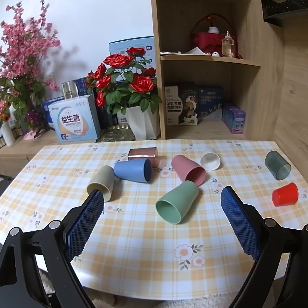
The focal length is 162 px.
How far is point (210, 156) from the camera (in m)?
0.512
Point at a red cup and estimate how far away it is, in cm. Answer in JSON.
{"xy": [285, 194], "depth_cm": 33.2}
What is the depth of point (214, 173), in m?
0.506
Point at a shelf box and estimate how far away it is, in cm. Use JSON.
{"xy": [181, 104], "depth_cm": 83.5}
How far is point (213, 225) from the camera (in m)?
0.344
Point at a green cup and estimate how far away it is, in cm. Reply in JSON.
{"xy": [178, 202], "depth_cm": 33.9}
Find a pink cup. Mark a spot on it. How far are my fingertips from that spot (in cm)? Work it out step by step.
Where the fingertips would meet: at (162, 192), depth ≈ 12.9 cm
Pink cup: at (189, 170), depth ≈ 42.7 cm
Forward = object depth − fingertip depth = 42.7 − 12.9 = 29.8 cm
Right of the fingertips ≈ 7.7 cm
Down from the fingertips ≈ 2.1 cm
Straight-line distance = √(forward² + right² + down²) = √(29.8² + 7.7² + 2.1²) = 30.9 cm
